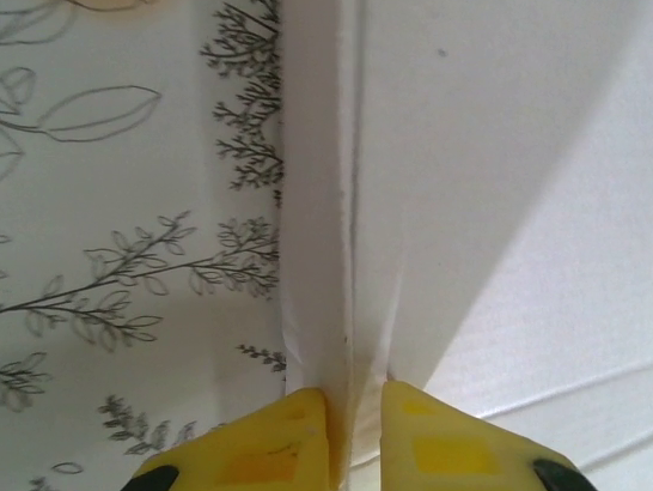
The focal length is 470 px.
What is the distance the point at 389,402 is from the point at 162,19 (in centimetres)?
8.1

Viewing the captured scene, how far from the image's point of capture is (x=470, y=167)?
12.2cm

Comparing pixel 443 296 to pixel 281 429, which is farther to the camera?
pixel 443 296

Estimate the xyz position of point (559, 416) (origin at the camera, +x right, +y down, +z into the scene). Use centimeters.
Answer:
(8.2, 6.0, 16.1)

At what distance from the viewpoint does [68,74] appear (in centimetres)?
8.2

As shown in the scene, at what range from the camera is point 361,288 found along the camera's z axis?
114mm

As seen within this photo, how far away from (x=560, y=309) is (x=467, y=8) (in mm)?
97

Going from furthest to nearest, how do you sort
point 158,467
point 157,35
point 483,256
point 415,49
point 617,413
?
point 617,413 > point 483,256 > point 415,49 > point 157,35 > point 158,467

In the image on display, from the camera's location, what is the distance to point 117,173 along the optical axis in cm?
8.9

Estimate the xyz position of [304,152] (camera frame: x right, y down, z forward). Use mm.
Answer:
(-5, -20, 101)

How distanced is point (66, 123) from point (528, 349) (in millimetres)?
138

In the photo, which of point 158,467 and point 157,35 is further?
point 157,35

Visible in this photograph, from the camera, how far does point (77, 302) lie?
0.090 metres

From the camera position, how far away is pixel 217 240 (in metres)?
0.099

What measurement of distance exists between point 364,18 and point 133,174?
59 millimetres

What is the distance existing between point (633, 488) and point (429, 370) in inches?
5.62

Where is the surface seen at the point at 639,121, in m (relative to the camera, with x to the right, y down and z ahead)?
(0.102, -0.040, 0.146)

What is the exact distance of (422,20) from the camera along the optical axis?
0.108 m

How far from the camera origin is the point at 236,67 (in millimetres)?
93

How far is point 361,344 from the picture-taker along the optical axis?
0.369 feet

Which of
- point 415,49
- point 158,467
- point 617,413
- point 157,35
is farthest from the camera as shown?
point 617,413

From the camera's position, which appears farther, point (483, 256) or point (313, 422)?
point (483, 256)

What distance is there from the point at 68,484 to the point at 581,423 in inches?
6.48
